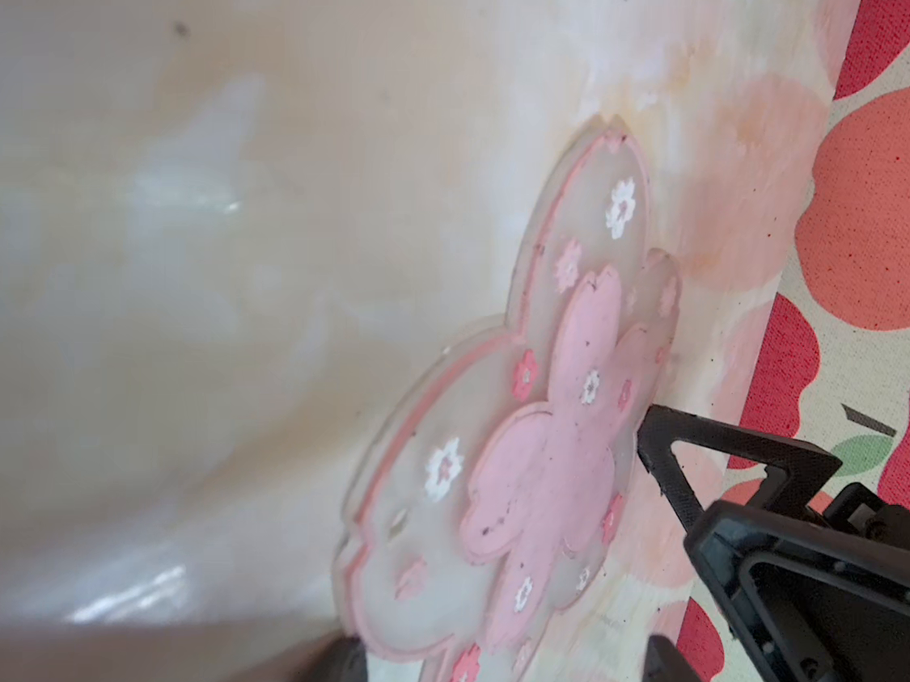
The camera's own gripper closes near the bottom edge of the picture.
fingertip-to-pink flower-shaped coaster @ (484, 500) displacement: left: 3 millimetres, up: 4 millimetres, forward: 35 millimetres
